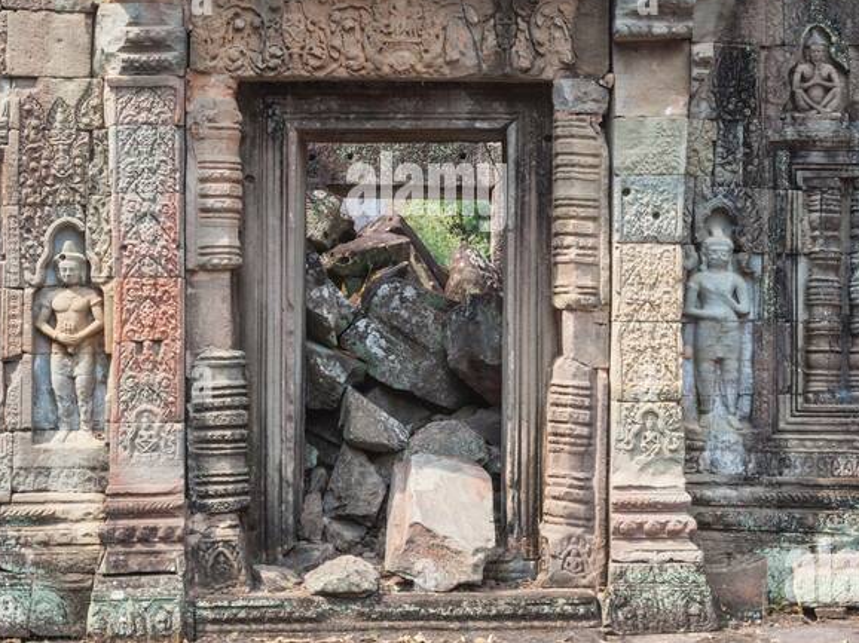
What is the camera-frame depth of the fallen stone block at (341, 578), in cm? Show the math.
Edge pixels: (302, 579), (380, 580)
Actual size across the line of sight ≈ 33.8 cm
Apparent size = √((380 - 302)² + (580 - 579)²) = 78 px
Focal length ≈ 1650 px
Depth = focal length × actual size / apparent size = 1650 × 33.8 / 78 = 715.0 cm
